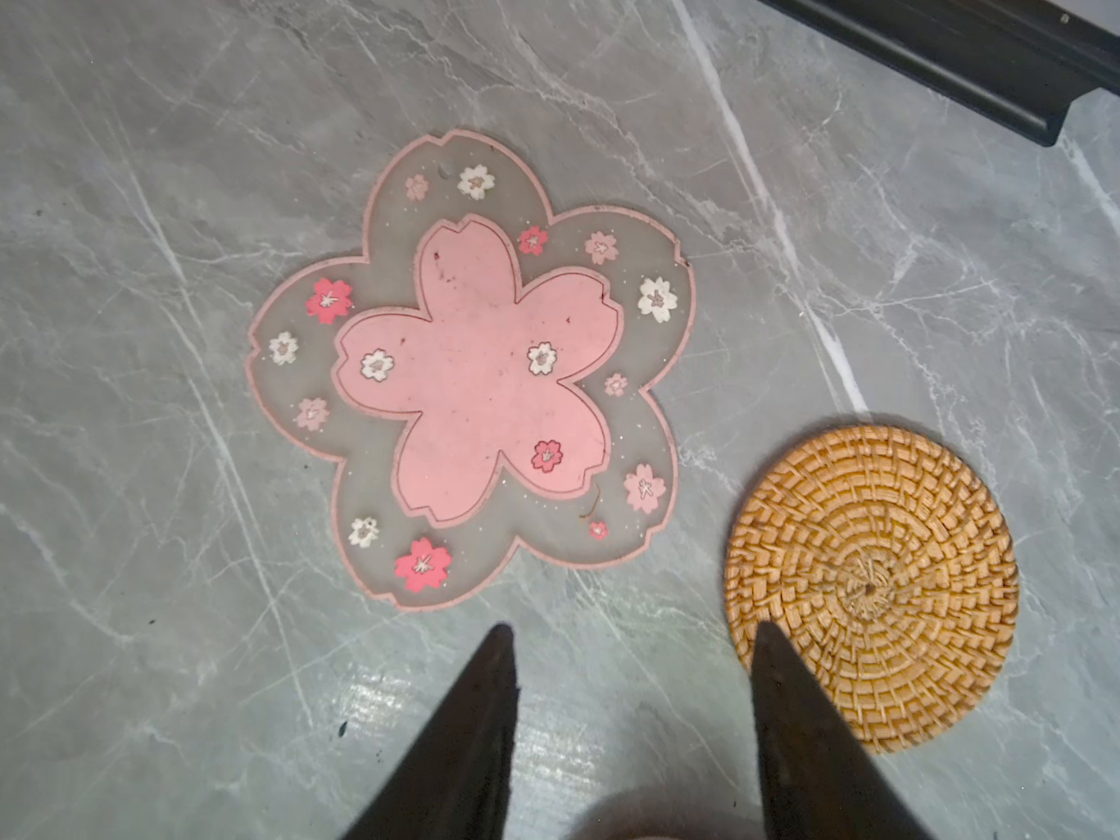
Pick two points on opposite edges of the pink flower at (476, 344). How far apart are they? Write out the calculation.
Actual size ≈ 9.7 cm
Edge pixels: (422, 243), (559, 497)
Apparent size = √((559 - 422)² + (497 - 243)²) = 289 px
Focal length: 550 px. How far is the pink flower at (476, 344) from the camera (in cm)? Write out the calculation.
Depth = focal length · actual size / apparent size = 550 · 9.7 / 289 = 18.5 cm
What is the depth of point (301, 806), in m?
0.188
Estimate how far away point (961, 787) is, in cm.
20.2
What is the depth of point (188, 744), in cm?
18.6
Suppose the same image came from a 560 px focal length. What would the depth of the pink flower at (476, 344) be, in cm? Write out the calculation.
Depth = focal length · actual size / apparent size = 560 · 9.7 / 289 = 18.8 cm
